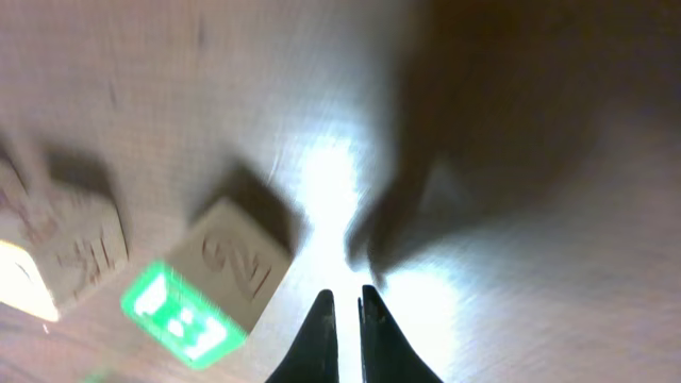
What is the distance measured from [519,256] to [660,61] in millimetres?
50

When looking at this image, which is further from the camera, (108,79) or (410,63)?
(108,79)

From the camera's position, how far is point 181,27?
8.6 centimetres

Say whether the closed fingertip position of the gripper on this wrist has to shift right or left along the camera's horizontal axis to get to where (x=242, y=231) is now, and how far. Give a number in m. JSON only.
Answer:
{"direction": "left", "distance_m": 0.029}

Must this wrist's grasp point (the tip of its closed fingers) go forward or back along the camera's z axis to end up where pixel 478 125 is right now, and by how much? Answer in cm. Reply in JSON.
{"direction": "back", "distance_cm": 1.8}

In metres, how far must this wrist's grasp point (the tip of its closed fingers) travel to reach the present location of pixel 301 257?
0.023

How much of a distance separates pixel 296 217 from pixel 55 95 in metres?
0.086

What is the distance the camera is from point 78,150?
0.117 metres

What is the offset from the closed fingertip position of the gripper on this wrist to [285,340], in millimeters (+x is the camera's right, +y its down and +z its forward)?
(-20, 23, 38)

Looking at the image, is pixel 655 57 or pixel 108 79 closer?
pixel 655 57

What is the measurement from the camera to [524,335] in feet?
0.326

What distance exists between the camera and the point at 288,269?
0.356 feet

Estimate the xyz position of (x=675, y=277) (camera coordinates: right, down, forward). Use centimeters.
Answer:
(7.8, 2.0, 7.9)

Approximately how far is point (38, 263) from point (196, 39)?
0.267 feet

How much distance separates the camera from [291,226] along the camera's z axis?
0.346 feet

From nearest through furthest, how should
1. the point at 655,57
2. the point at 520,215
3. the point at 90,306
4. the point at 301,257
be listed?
the point at 655,57 → the point at 520,215 → the point at 301,257 → the point at 90,306

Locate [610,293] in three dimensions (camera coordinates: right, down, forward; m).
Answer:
(0.068, 0.026, 0.086)

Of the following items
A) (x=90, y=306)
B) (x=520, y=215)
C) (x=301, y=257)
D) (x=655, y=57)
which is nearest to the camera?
(x=655, y=57)

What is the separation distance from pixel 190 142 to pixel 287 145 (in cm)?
3.1

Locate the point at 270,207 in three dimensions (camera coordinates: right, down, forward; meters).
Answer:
(-0.020, 0.005, 0.104)

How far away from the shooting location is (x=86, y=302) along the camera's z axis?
164 millimetres

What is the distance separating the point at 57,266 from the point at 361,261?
0.095 meters

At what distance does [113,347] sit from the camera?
17.7 centimetres

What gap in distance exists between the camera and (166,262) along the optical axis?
92mm

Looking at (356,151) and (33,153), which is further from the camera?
(33,153)

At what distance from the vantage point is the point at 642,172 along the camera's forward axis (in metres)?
0.072

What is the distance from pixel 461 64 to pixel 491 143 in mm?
19
